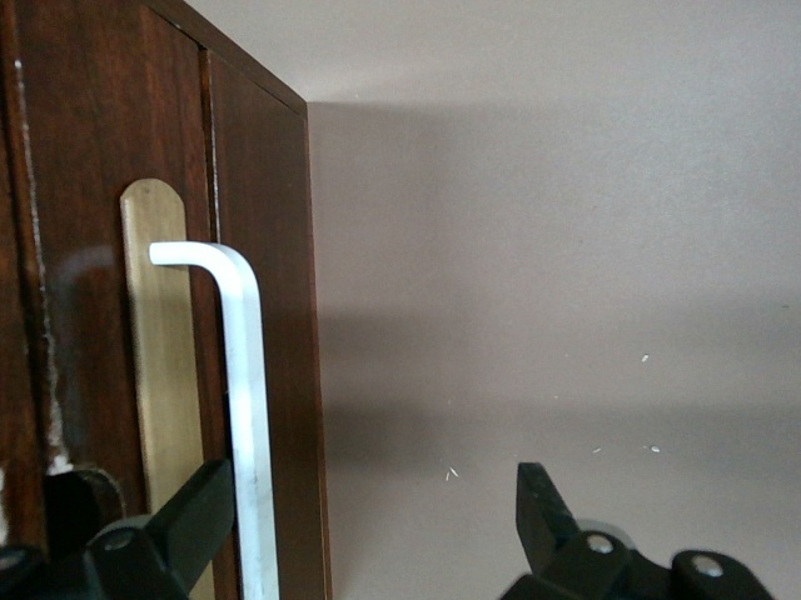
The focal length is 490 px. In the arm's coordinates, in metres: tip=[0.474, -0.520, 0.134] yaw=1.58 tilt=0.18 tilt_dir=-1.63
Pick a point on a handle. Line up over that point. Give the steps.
Handle: at (248, 400)
Where the gripper would land: (429, 386)
Gap right in the picture: about -0.037 m
Gap up in the picture: about 0.033 m (measured parallel to the ground, though from here the point appears below the landing spot)
Picture right, in the arm's axes = (cos(yaw), sin(yaw)) = (cos(1.58), sin(1.58)) = (-0.009, 1.000)
Picture up, in the arm's axes = (-sin(yaw), cos(yaw)) = (-1.000, -0.009)
Move = gap right * picture right + gap up * picture up = -0.037 * (-0.009, 1.000) + 0.033 * (-1.000, -0.009) = (-0.033, -0.037) m
Goal = tip + move = (0.474, -0.520) + (-0.033, -0.037) = (0.441, -0.557) m
Distance to move = sqrt((-0.033)^2 + (-0.037)^2) = 0.050 m
Lined up before the move (within 0.02 m)? 0.050 >= 0.02, so no
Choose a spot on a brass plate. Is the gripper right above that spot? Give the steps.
Brass plate: at (157, 375)
Where the gripper would land: (429, 386)
Gap right in the picture: about -0.067 m
Gap up in the picture: about 0.042 m
Picture right, in the arm's axes = (cos(yaw), sin(yaw)) = (cos(1.58), sin(1.58)) = (-0.009, 1.000)
Picture up, in the arm's axes = (-sin(yaw), cos(yaw)) = (-1.000, -0.009)
Move = gap right * picture right + gap up * picture up = -0.067 * (-0.009, 1.000) + 0.042 * (-1.000, -0.009) = (-0.041, -0.067) m
Goal = tip + move = (0.474, -0.520) + (-0.041, -0.067) = (0.433, -0.587) m
Distance to move = sqrt((-0.041)^2 + (-0.067)^2) = 0.079 m
Lined up (within 0.02 m)? 0.079 >= 0.02, so no
